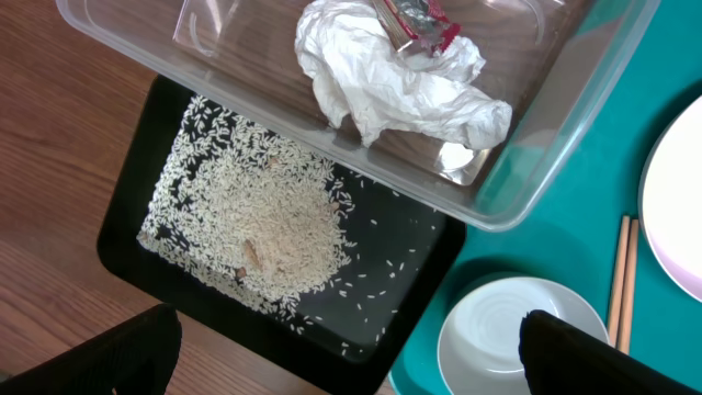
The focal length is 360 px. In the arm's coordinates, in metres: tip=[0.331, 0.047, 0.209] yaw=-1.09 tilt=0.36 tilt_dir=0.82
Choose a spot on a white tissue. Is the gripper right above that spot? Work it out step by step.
White tissue: at (410, 93)
Where the gripper would land: (382, 208)
Gap right in the picture ≈ 0.020 m
Gap up in the picture ≈ 0.086 m
Picture right, in the arm's axes = (cos(yaw), sin(yaw)) = (cos(-1.09), sin(-1.09)) = (0.462, -0.887)
Picture up, in the arm's axes = (-sin(yaw), cos(yaw)) = (0.887, 0.462)
Move = gap right × picture right + gap up × picture up = 0.020 × (0.462, -0.887) + 0.086 × (0.887, 0.462) = (0.086, 0.022) m
Goal = tip + move = (0.331, 0.047) + (0.086, 0.022) = (0.417, 0.069) m
Distance to move = √(0.086² + 0.022²) = 0.089 m
Lined up (within 0.02 m)? 0.089 ≥ 0.02, so no
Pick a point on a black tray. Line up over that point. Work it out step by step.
Black tray: at (352, 373)
Where the gripper would land: (382, 208)
Gap right in the picture ≈ -0.024 m
Gap up in the picture ≈ -0.153 m
Picture right, in the arm's axes = (cos(yaw), sin(yaw)) = (cos(-1.09), sin(-1.09)) = (0.462, -0.887)
Picture up, in the arm's axes = (-sin(yaw), cos(yaw)) = (0.887, 0.462)
Move = gap right × picture right + gap up × picture up = -0.024 × (0.462, -0.887) + (-0.153) × (0.887, 0.462) = (-0.147, -0.049) m
Goal = tip + move = (0.331, 0.047) + (-0.147, -0.049) = (0.184, -0.002) m
Distance to move = √((-0.147)² + (-0.049)²) = 0.155 m
Lined up before moving (within 0.02 m)? 0.155 ≥ 0.02, so no
